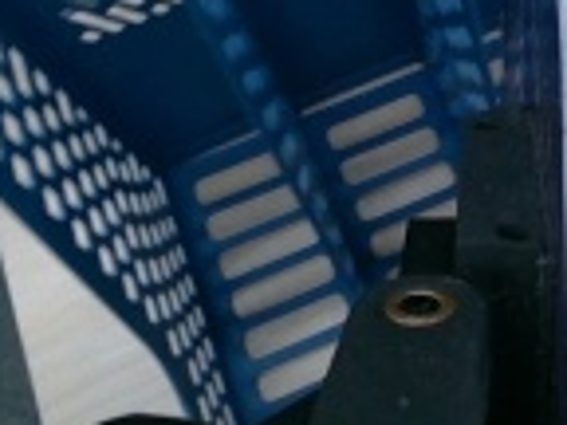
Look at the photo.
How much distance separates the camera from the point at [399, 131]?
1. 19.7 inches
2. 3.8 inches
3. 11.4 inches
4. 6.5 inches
1.

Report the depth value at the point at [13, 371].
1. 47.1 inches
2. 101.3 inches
1.

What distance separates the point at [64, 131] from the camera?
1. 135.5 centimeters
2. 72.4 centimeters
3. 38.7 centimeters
3.

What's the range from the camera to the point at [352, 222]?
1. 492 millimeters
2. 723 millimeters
1.

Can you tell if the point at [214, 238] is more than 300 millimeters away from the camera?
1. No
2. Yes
2.

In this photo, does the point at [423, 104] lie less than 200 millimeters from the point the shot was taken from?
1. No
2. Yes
1.

